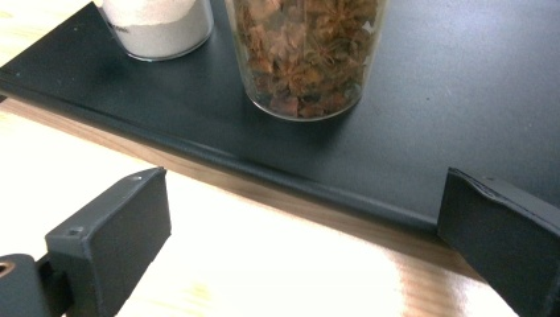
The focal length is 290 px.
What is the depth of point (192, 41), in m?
0.164
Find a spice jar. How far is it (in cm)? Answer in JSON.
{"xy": [305, 41], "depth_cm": 10.5}
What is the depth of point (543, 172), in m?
0.112
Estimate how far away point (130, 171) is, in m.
0.135
